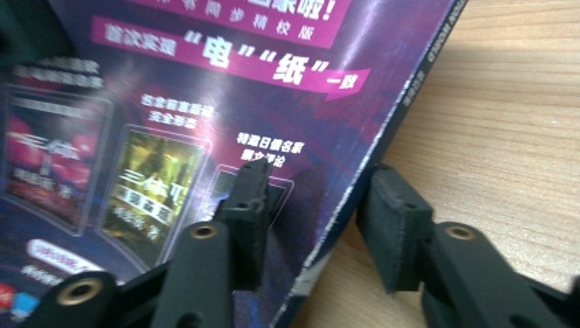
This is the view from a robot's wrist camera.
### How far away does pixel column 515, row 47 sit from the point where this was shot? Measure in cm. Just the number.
13.7

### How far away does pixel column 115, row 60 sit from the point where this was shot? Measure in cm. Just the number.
13.0

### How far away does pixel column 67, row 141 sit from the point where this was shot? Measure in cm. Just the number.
13.7

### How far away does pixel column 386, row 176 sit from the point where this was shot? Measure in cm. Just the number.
8.3

